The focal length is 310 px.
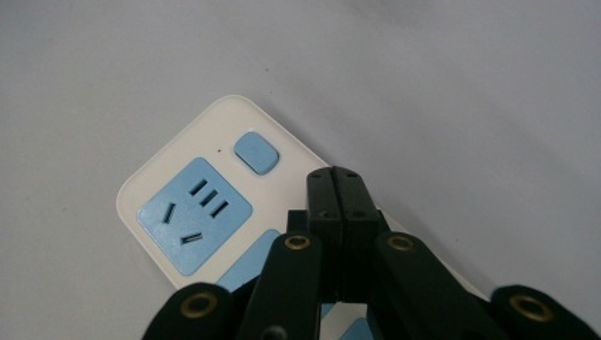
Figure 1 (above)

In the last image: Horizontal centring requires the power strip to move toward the right.
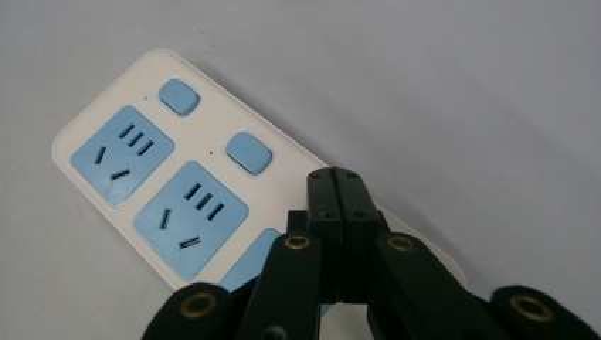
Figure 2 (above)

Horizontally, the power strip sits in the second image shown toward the left.
